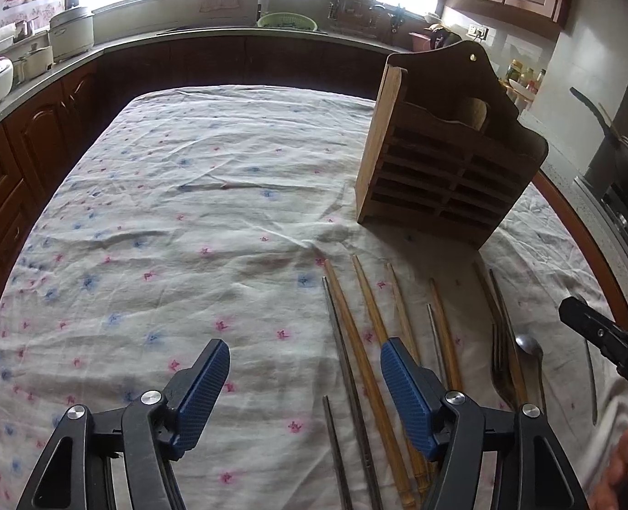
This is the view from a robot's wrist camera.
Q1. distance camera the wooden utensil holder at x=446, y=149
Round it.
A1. 19 cm

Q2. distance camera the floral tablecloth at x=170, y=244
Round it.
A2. 20 cm

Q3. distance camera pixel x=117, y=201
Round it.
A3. 22 cm

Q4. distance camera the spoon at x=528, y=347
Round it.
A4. 19 cm

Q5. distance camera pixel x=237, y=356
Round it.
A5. 16 cm

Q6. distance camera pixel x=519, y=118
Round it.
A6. 20 cm

